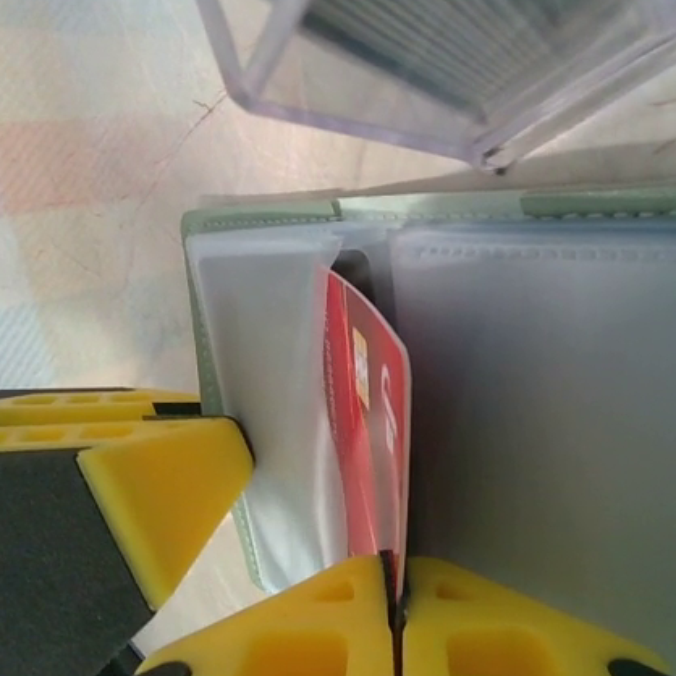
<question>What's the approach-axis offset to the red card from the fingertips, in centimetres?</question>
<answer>1.9</answer>
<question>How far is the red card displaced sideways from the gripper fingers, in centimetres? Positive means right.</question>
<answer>-0.5</answer>
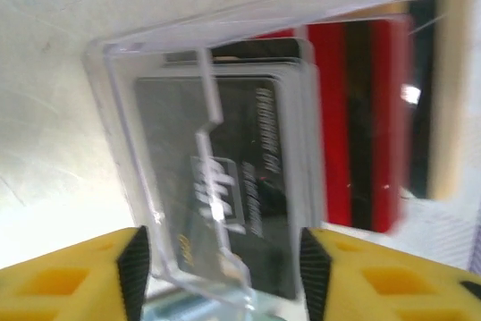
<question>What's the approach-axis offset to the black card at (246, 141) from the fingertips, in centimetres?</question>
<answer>2.6</answer>
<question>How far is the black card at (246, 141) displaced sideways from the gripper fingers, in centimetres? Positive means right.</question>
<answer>+0.7</answer>
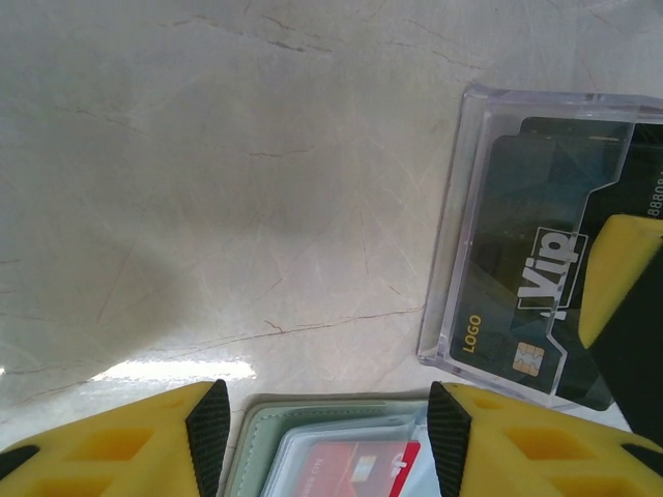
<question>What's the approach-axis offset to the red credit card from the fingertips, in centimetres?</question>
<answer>2.7</answer>
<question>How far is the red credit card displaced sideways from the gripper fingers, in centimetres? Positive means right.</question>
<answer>+0.4</answer>
